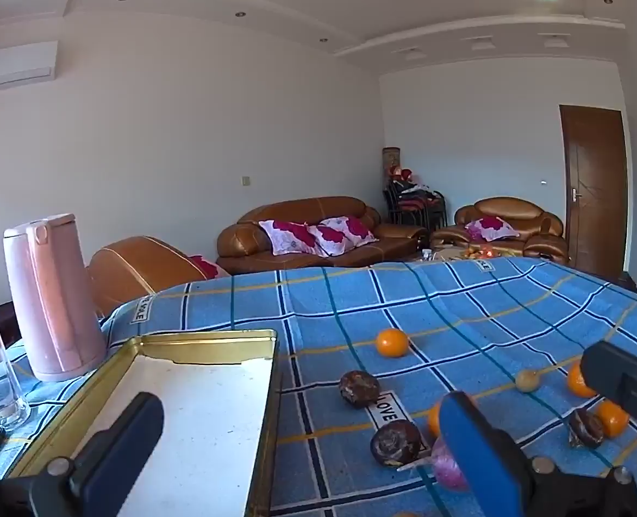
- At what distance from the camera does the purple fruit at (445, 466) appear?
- 17.4 cm, roughly.
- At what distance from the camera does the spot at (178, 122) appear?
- 245.5 cm, roughly.
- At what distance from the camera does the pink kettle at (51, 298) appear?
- 29.7 cm, roughly.
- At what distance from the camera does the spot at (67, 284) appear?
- 35.2 cm, roughly.
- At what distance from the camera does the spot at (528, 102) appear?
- 326.2 cm, roughly.
